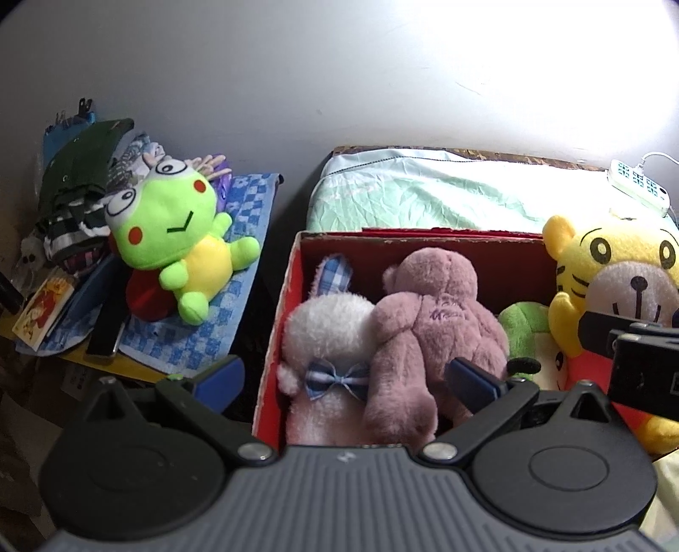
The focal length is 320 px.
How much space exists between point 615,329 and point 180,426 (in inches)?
6.39

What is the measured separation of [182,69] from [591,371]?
752mm

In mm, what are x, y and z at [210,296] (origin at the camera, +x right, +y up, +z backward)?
(-175, -17, -369)

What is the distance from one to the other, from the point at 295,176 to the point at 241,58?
0.953ft

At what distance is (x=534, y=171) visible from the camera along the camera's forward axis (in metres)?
0.49

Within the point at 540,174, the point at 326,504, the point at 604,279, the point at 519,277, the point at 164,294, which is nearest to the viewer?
the point at 326,504

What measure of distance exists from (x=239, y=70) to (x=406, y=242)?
505mm

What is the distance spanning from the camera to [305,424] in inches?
7.17

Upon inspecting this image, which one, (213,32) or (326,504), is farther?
(213,32)

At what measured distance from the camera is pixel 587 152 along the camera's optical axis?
0.52m

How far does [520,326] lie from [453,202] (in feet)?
0.98

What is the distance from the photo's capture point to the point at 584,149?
51.7cm

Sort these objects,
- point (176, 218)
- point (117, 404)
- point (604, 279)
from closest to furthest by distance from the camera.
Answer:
point (117, 404)
point (604, 279)
point (176, 218)

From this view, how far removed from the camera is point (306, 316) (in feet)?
0.64

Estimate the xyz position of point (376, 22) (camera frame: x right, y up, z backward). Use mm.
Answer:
(45, 439, -398)

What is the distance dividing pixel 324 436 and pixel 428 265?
0.13 m

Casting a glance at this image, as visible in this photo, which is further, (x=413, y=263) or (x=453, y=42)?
(x=453, y=42)

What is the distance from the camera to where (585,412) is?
71 mm

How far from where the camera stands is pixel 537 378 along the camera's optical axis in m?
0.17

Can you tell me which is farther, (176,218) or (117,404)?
(176,218)

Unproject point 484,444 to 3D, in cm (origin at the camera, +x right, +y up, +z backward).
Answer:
(3.2, -3.9, -6.4)

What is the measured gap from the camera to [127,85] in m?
0.46

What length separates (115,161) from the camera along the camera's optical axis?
1.295 feet
